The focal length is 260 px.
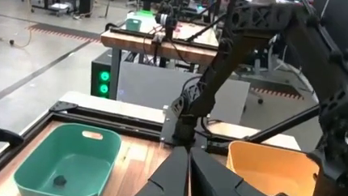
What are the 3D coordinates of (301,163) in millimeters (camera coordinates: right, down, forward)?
(306, 159, 625)

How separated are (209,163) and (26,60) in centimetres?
387.5

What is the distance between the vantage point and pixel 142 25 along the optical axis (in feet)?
6.63

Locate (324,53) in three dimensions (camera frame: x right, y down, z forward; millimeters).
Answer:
(191, -56, 339)

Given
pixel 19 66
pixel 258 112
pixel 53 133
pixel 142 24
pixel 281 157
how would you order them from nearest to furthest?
pixel 53 133 < pixel 281 157 < pixel 142 24 < pixel 258 112 < pixel 19 66

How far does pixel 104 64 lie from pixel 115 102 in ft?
4.90

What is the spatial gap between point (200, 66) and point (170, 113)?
2.996 feet

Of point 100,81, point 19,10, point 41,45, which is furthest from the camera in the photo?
point 19,10

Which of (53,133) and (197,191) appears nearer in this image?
(197,191)

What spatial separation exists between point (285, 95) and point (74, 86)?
265.7cm

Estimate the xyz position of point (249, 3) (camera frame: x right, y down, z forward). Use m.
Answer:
(0.124, -0.154, 0.443)

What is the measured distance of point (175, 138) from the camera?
0.70 m

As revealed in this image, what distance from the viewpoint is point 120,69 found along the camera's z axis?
1701 millimetres

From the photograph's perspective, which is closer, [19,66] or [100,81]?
[100,81]

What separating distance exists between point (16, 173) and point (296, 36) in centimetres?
48.8

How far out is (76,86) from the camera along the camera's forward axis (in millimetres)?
2989

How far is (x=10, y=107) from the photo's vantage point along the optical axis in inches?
92.34

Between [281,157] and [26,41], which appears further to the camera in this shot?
[26,41]

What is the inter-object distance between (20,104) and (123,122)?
2120mm

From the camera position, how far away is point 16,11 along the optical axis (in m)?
5.41

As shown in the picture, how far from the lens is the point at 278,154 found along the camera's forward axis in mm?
634

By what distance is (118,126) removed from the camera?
2.416ft

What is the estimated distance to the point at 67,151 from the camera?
58.1cm
